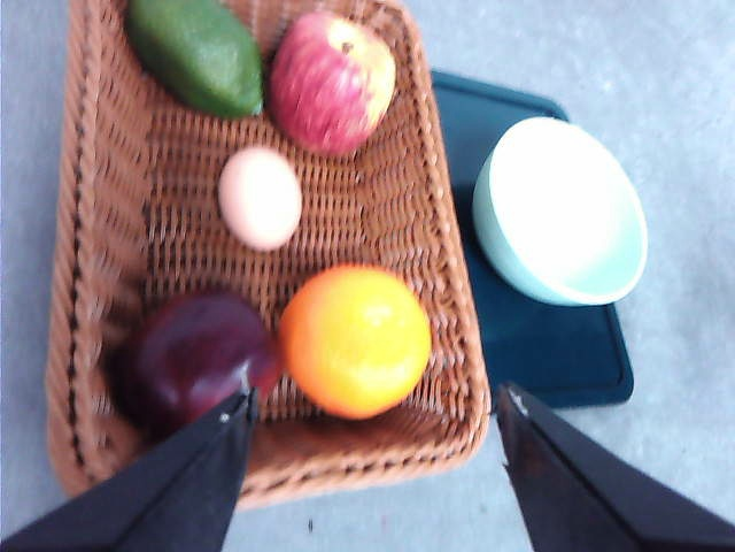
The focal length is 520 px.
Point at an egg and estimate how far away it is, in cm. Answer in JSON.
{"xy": [258, 183], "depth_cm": 27.1}
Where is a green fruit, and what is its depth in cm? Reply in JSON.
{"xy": [190, 43], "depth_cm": 26.6}
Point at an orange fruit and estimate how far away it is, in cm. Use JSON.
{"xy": [353, 332], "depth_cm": 24.3}
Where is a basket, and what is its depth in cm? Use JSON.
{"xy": [144, 238], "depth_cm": 27.1}
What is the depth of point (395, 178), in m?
0.328
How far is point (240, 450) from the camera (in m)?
0.113
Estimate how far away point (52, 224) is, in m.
0.266
